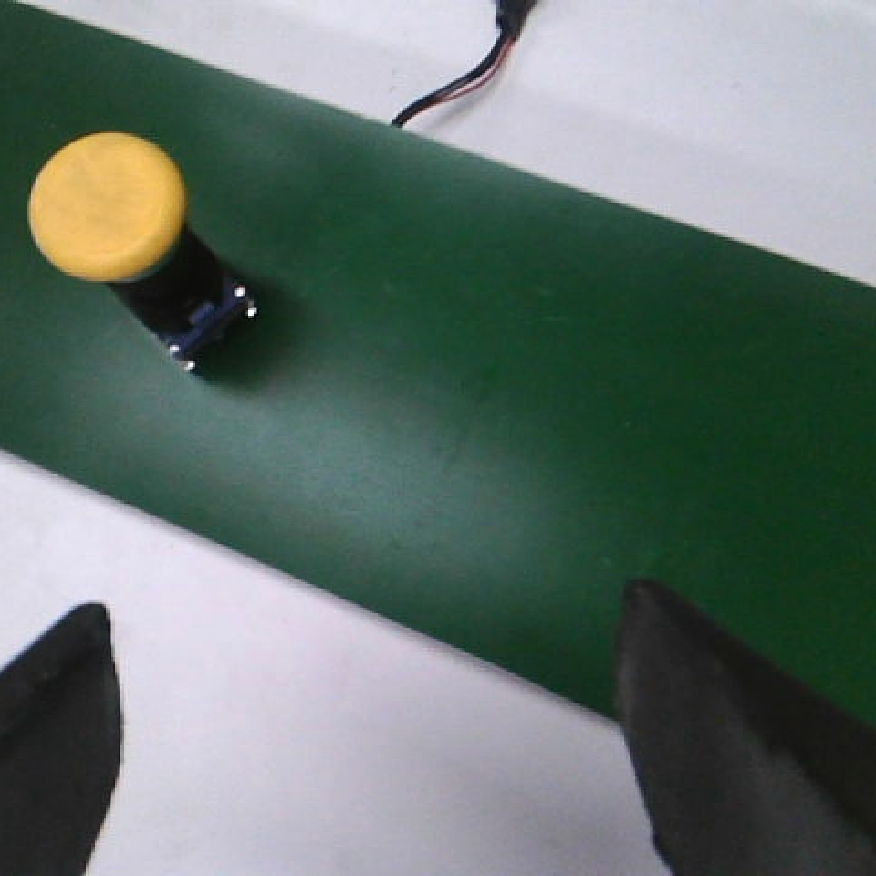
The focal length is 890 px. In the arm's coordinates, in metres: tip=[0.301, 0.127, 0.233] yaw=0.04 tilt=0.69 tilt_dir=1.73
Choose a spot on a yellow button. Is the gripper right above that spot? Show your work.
Yellow button: pixel (110, 199)
Spot straight below the gripper: (435, 696)
Error right in the image ≈ -0.058 m
Error up in the image ≈ 0.102 m
Image right, in the arm's axes = (cos(yaw), sin(yaw)) = (cos(0.04), sin(0.04)) = (0.999, 0.040)
Image up, in the arm's axes = (-sin(yaw), cos(yaw)) = (-0.040, 0.999)
Move = error right × image right + error up × image up = -0.058 × (0.999, 0.040) + 0.102 × (-0.040, 0.999) = (-0.062, 0.100) m
New position = tip + move = (0.301, 0.127) + (-0.062, 0.100) = (0.239, 0.227) m
Length of the move = √((-0.062)² + 0.100²) = 0.118 m
Lined up (within 0.02 m)? 0.118 ≥ 0.02, so no
